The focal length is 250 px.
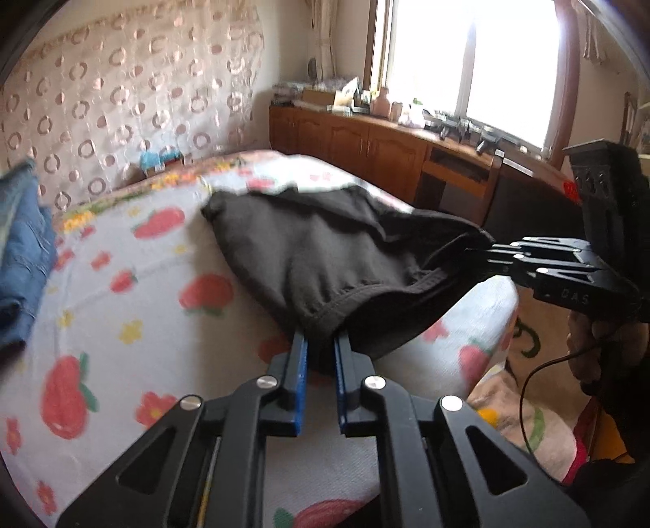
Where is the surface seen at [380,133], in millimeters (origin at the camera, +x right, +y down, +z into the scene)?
(339, -795, 1273)

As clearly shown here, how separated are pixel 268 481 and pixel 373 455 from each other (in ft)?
0.207

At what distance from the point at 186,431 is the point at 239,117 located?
7.372 feet

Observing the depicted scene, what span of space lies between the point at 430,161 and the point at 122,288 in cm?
134.4

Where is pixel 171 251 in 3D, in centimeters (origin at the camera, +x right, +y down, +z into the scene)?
(-16.9, -2.1, 24.0)

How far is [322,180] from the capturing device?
400 mm

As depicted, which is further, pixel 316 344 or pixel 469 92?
pixel 469 92

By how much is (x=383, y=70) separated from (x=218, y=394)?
7.186ft

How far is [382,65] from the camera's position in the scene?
1433 millimetres

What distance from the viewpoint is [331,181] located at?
1.311 ft

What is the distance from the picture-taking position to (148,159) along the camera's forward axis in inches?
55.49

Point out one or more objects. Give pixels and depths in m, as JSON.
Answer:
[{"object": "black soft cotton pants", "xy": [325, 252], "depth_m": 0.212}]

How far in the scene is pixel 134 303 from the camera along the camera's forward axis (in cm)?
18.1

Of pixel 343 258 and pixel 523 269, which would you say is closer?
pixel 523 269

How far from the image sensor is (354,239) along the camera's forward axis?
24.2 centimetres

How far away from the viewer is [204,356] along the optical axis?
15.7cm

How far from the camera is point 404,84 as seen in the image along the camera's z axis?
1.429m

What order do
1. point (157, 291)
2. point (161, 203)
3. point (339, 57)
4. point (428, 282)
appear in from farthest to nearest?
point (339, 57)
point (161, 203)
point (157, 291)
point (428, 282)
